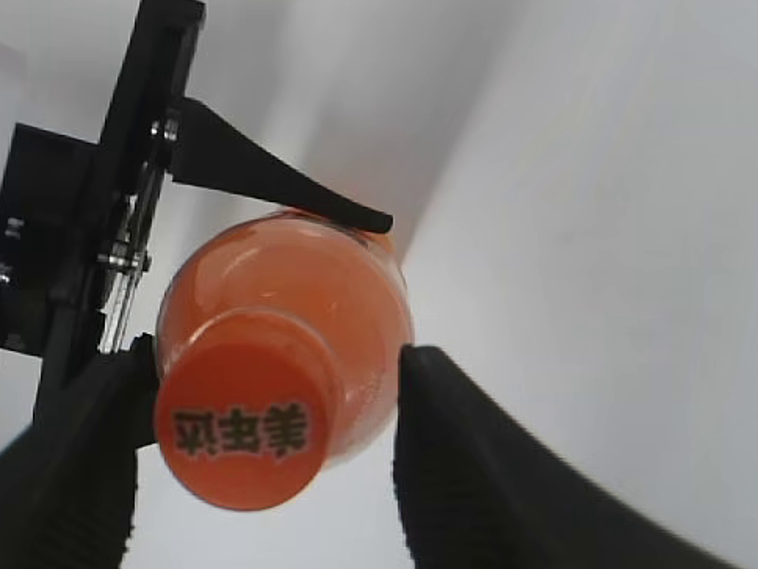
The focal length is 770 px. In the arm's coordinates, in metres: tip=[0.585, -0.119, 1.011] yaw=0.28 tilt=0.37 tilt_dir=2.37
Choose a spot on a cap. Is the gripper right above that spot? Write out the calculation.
Cap: at (241, 427)
Going straight down, the gripper lands at: (269, 405)
Gap right in the image ≈ -0.004 m
Gap up in the image ≈ -0.003 m
Image right, in the arm's axes = (cos(yaw), sin(yaw)) = (cos(0.28), sin(0.28)) = (0.961, 0.276)
Image up, in the arm's axes = (-sin(yaw), cos(yaw)) = (-0.276, 0.961)
Move = gap right * image right + gap up * image up = -0.004 * (0.961, 0.276) + (-0.003) * (-0.276, 0.961) = (-0.003, -0.004) m
New position = tip + move = (0.585, -0.119) + (-0.003, -0.004) = (0.582, -0.123) m
Distance to move = sqrt((-0.003)^2 + (-0.004)^2) = 0.005 m
Lined up (within 0.02 m)? 0.005 < 0.02, so yes
